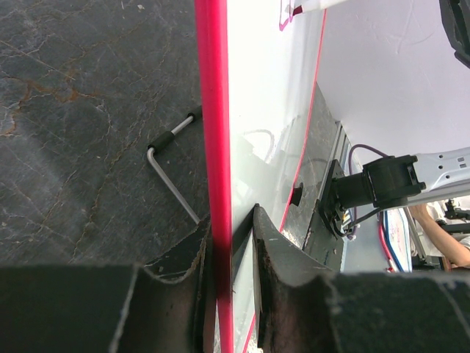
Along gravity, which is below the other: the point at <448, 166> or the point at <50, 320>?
the point at <50, 320>
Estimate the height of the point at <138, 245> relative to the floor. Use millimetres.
roughly 0 mm
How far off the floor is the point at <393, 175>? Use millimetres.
roughly 119 mm
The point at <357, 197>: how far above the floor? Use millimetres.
roughly 45 mm
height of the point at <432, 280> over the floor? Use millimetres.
roughly 181 mm
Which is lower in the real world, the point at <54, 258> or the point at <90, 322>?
the point at <54, 258>
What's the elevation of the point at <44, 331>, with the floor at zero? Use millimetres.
roughly 151 mm
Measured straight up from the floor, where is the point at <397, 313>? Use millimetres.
roughly 178 mm
